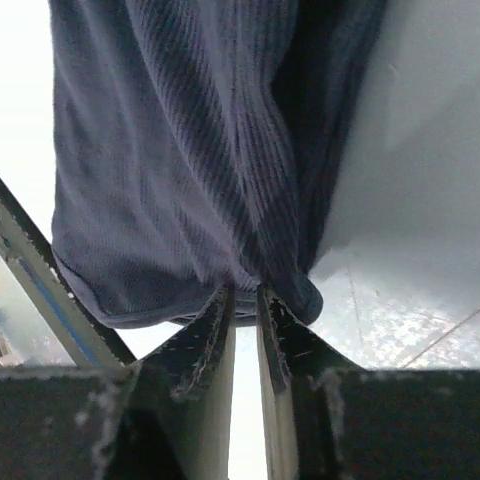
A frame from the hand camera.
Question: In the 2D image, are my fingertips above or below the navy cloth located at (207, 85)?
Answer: below

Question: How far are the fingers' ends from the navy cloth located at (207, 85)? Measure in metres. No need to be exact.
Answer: about 0.07 metres

